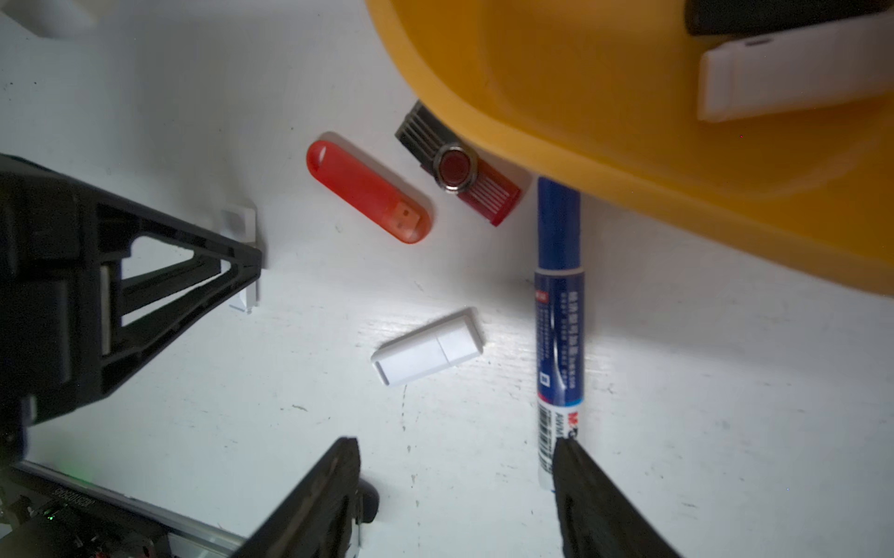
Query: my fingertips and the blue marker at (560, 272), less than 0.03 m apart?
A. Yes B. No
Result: B
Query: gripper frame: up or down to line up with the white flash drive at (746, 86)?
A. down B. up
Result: B
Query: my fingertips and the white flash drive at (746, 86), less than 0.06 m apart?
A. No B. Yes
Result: A
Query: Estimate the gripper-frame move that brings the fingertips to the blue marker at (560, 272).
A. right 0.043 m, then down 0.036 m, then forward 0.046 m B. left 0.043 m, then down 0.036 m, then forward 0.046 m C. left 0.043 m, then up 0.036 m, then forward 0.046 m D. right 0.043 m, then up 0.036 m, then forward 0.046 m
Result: D
